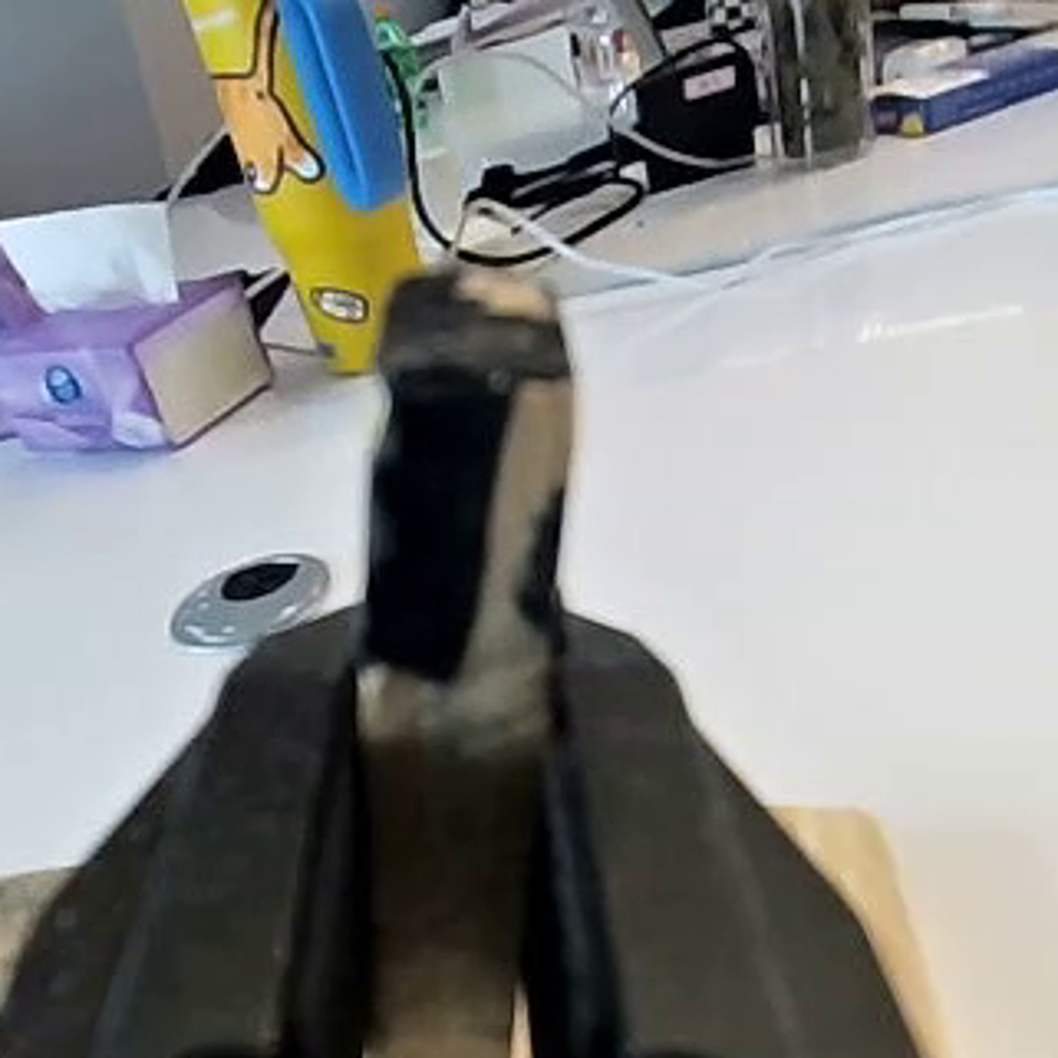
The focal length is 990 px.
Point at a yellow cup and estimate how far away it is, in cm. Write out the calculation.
Location: (281, 28)
Edge pixels: (245, 169), (394, 116)
Apparent span = sqrt((394 - 245)^2 + (169 - 116)^2) = 158 px
Real span ≈ 7.2 cm
Depth = focal length * real span / apparent span = 990 * 7.2 / 158 = 45.1 cm
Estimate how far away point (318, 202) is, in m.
0.45
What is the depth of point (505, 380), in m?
0.06
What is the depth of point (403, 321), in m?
0.07
